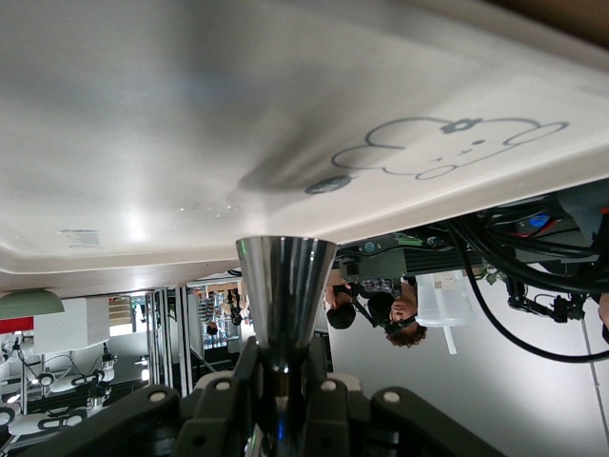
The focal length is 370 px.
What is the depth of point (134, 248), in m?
0.272
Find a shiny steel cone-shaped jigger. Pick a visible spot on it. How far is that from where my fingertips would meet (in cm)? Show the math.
Where the fingertips would meet: at (284, 372), depth ≈ 16.4 cm
Shiny steel cone-shaped jigger: at (286, 268), depth ≈ 12.7 cm
Ahead = object depth − fingertip depth = 12.7 − 16.4 = -3.7 cm
Right of the fingertips ≈ 0.3 cm
Down from the fingertips ≈ -5.0 cm
Distance = √(ahead² + right² + down²) = √((-3.7)² + 0.3² + (-5.0)²) = 6.2 cm
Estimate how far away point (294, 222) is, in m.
0.242
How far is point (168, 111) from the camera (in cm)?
7.6
